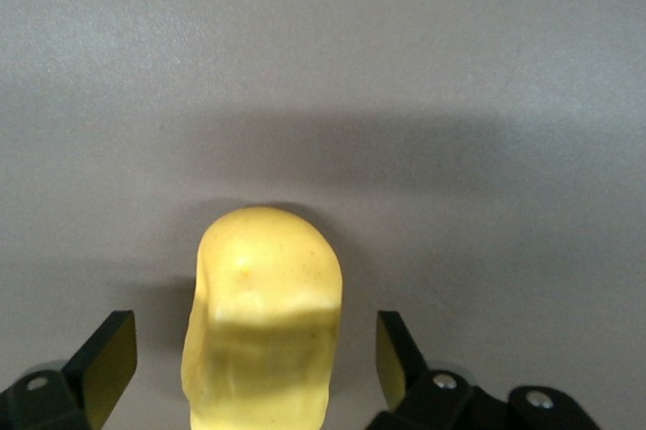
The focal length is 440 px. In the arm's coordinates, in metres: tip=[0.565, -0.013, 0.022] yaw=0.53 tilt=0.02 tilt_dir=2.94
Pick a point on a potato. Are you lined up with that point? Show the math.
Potato: pixel (261, 325)
Going straight down, the gripper lands at: (256, 343)
Gap right in the image ≈ 0.004 m
Gap up in the image ≈ 0.017 m
Image right, in the arm's axes = (cos(yaw), sin(yaw)) = (cos(0.53), sin(0.53)) = (0.863, 0.506)
Image up, in the arm's axes = (-sin(yaw), cos(yaw)) = (-0.506, 0.863)
Move = gap right × image right + gap up × image up = 0.004 × (0.863, 0.506) + 0.017 × (-0.506, 0.863) = (-0.005, 0.017) m
Target = tip + move = (0.565, -0.013) + (-0.005, 0.017) = (0.560, 0.004) m
Length of the move = √((-0.005)² + 0.017²) = 0.018 m
Lined up (within 0.02 m)? 0.018 < 0.02, so yes
